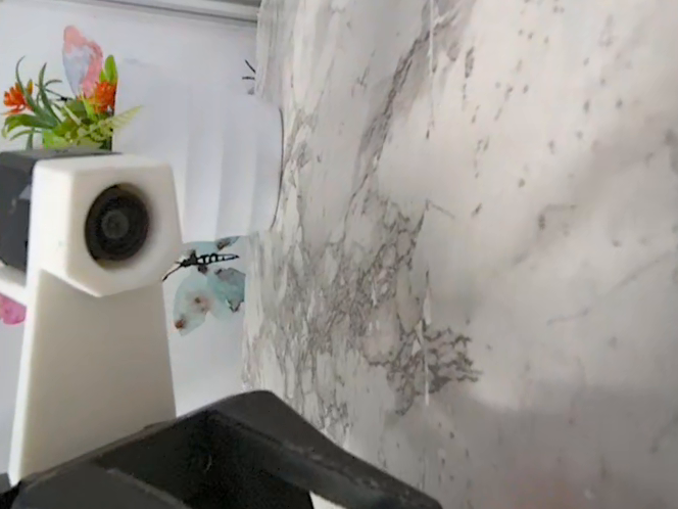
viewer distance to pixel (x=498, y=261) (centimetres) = 16
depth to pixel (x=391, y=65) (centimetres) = 25
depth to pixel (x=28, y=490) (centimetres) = 15
